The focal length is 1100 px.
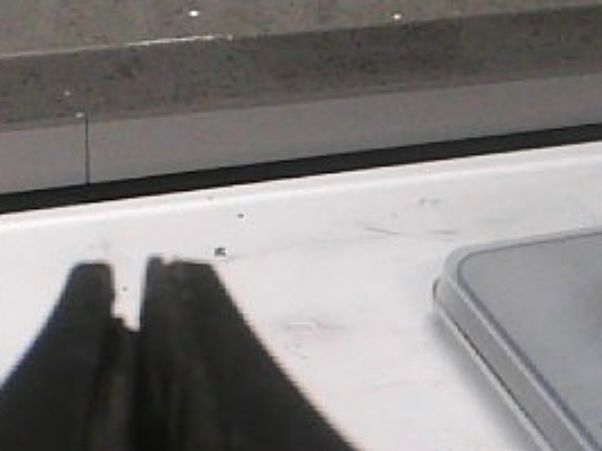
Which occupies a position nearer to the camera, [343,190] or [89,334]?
[89,334]

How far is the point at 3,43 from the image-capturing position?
54.8cm

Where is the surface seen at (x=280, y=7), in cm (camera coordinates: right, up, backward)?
(-1.0, 12.0, -61.0)

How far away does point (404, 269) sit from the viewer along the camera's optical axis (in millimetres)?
575

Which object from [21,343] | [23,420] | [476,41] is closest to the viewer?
[23,420]

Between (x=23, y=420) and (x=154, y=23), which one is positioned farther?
(x=154, y=23)

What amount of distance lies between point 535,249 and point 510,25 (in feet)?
0.507

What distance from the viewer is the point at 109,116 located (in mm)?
580

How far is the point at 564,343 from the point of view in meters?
0.478

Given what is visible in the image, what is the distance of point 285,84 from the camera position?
1.972 feet

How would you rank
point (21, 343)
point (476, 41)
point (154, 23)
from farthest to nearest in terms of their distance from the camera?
point (476, 41) → point (154, 23) → point (21, 343)

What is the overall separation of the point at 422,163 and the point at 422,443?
0.749ft

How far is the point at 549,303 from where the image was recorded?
19.63 inches

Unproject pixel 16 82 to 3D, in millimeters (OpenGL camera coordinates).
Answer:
(-144, 72, -547)

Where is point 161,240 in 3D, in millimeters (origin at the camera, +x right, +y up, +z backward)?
(-73, -8, -581)

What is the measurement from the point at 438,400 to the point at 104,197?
0.721 feet

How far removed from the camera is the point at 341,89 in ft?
2.018

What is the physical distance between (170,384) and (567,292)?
16.77 inches

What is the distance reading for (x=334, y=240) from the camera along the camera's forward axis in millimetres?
593

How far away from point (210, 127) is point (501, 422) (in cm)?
22.2

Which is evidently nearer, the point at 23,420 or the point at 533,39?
the point at 23,420

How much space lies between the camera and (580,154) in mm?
685
